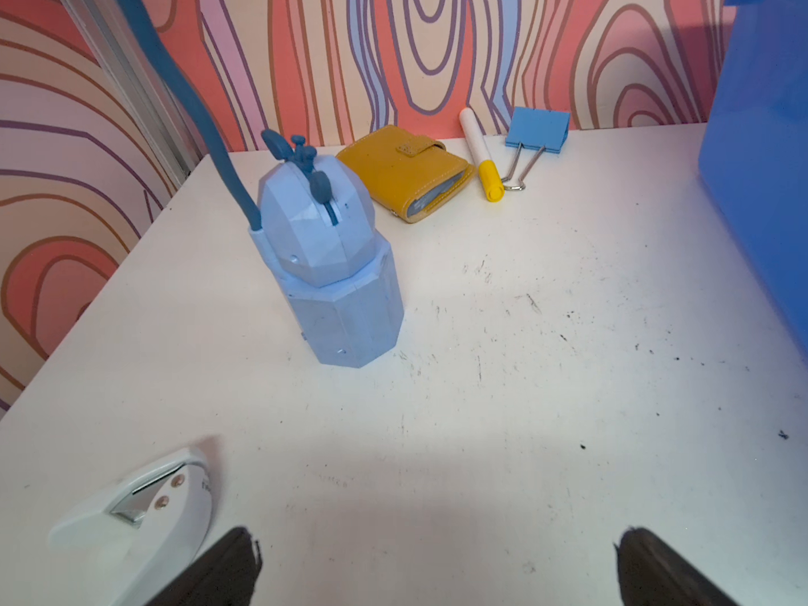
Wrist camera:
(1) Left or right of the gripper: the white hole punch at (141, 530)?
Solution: left
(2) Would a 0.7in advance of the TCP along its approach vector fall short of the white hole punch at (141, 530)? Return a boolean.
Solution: true
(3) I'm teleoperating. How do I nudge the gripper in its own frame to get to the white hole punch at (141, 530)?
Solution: left 4.6in / down 1.9in / forward 1.6in
